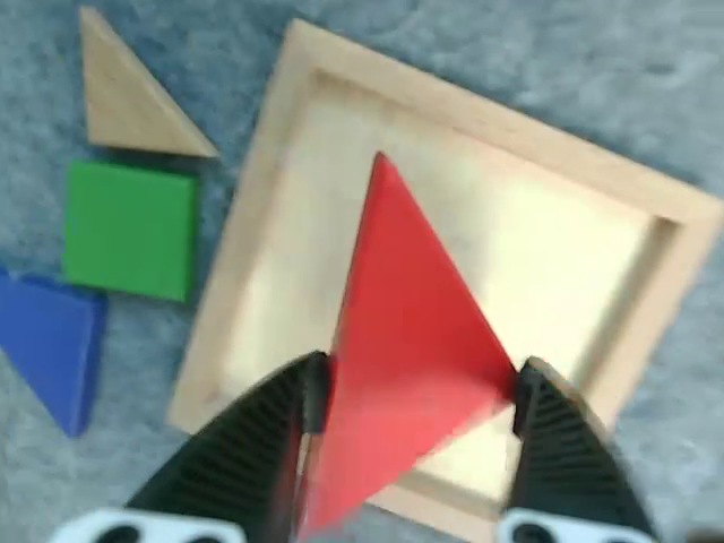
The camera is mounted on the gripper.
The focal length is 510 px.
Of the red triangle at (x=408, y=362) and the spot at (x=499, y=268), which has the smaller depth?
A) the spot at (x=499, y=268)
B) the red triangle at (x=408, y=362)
B
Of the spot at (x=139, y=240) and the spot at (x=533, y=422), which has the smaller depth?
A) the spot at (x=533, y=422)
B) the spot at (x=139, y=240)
A
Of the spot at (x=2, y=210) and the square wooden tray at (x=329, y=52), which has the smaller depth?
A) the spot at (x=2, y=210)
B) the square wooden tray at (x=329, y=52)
B
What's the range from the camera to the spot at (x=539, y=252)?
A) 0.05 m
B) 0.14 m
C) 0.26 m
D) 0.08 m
B
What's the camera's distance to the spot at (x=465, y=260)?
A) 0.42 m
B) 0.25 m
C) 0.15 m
C
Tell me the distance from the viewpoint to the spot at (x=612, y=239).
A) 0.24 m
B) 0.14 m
B
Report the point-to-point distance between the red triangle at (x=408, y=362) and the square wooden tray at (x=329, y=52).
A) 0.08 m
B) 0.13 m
A
